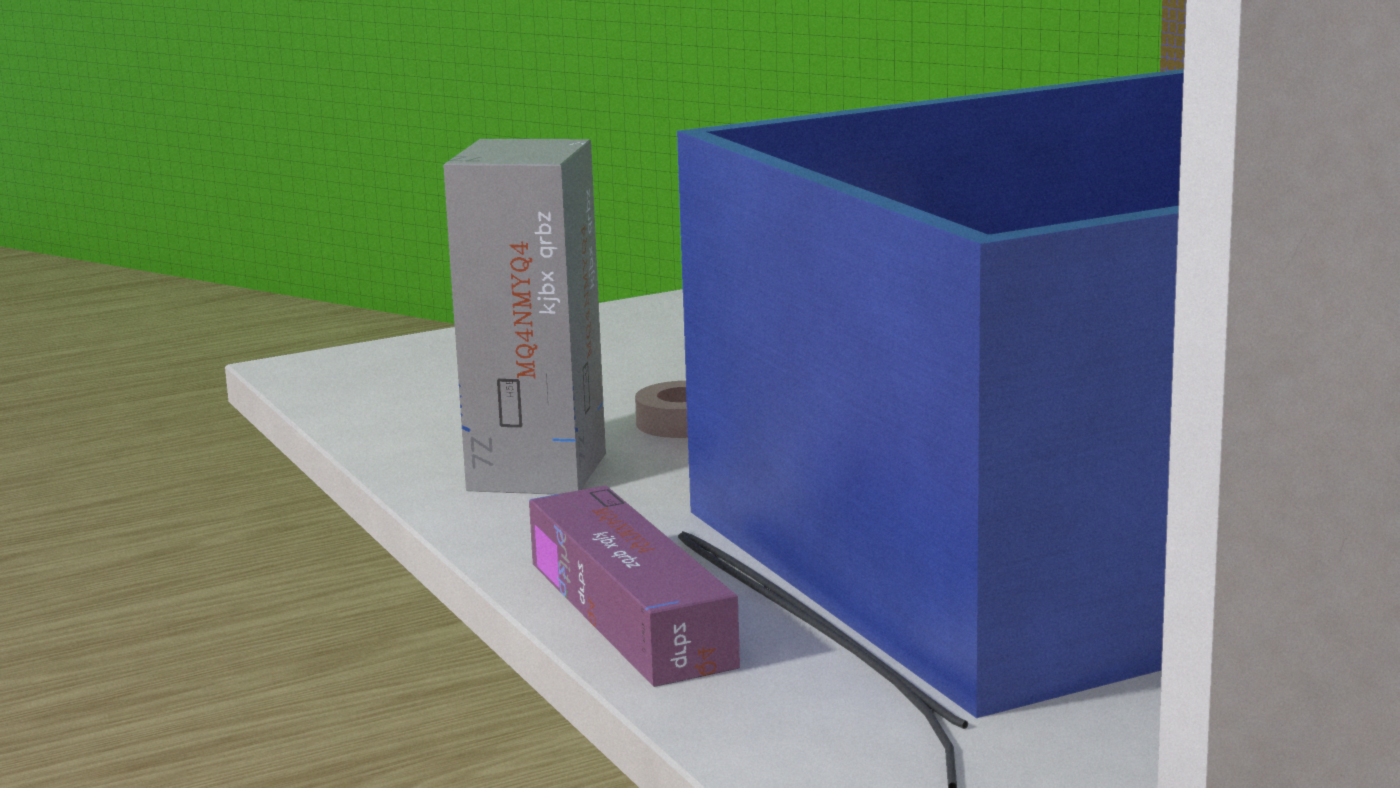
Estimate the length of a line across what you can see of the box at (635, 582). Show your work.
Physical size ≈ 5.7 cm
Edge pixels: (593, 625), (675, 543)
Apparent size = √((675 − 593)² + (625 − 543)²) = 116 px
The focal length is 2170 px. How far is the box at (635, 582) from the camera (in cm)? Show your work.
Depth = focal length × physical size ÷ apparent size = 2170 × 5.7 ÷ 116 = 106.6 cm
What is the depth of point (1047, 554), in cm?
96.9
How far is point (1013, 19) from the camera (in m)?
3.566
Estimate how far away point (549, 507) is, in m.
1.140
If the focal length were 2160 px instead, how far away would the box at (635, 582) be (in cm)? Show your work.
Depth = focal length × physical size ÷ apparent size = 2160 × 5.7 ÷ 116 = 106.1 cm
